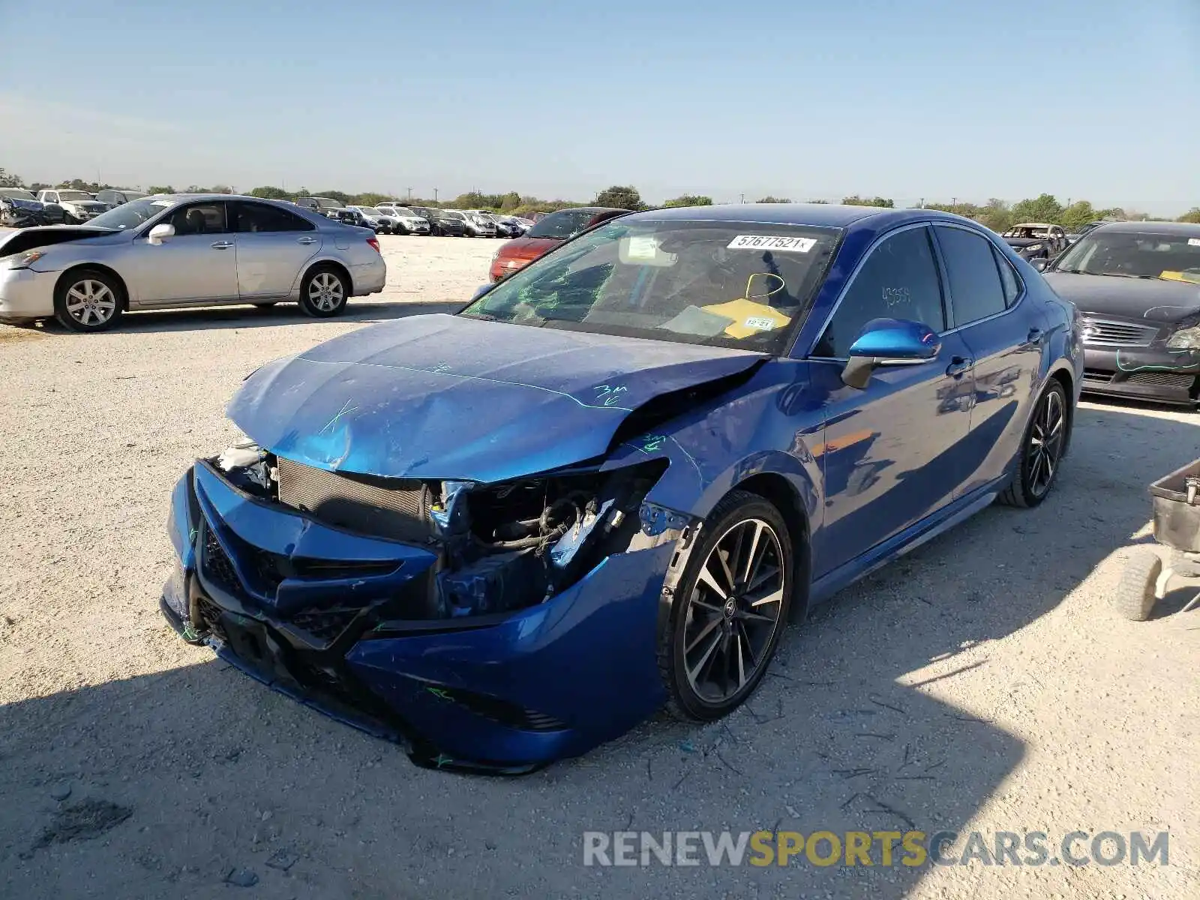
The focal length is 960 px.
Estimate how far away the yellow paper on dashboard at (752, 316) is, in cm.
361.7
